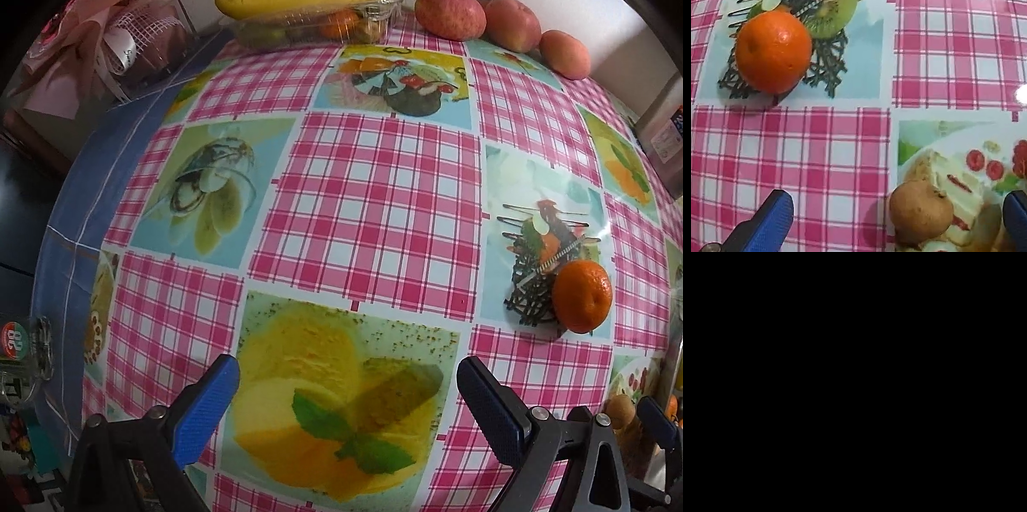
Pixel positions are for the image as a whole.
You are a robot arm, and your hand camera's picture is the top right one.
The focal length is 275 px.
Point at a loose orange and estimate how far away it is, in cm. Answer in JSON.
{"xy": [773, 51], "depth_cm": 10.7}
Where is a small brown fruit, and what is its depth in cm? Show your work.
Position in the image: (920, 213)
Endpoints: (891, 220), (950, 200)
Apparent span = √((950 − 891)² + (220 − 200)²) = 62 px
True span ≈ 2.4 cm
Distance from the camera = focal length × true span ÷ apparent span = 275 × 2.4 ÷ 62 = 10.6 cm
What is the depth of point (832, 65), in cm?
13.7
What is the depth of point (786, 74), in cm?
11.5
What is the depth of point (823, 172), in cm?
12.5
